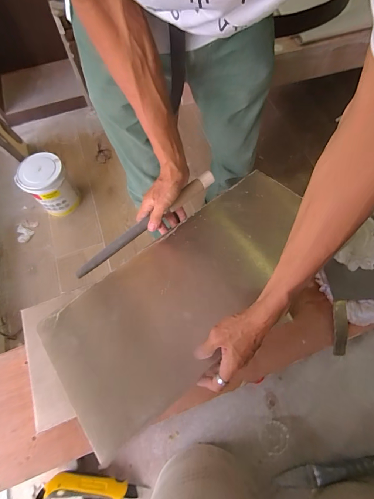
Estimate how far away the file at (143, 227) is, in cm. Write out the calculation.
Edge pixels: (76, 273), (212, 175)
Actual span ≈ 31.5 cm
Apparent span = sqrt((212 - 76)^2 + (273 - 175)^2) = 168 px
Focal length ≈ 280 px
Distance from the camera = focal length * actual span / apparent span = 280 * 31.5 / 168 = 52.5 cm
